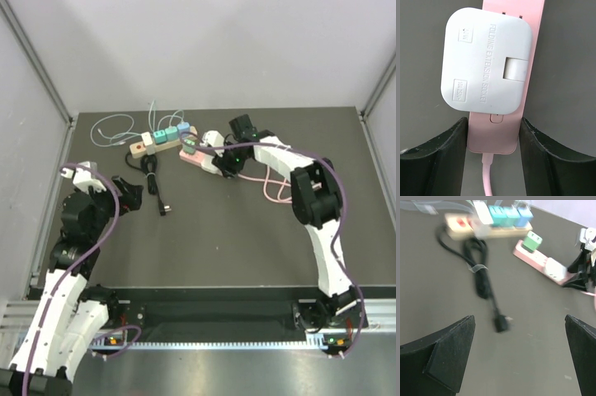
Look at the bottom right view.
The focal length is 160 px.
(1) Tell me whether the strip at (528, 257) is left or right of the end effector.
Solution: Right.
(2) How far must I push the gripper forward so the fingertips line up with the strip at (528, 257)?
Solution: 11.8 inches.
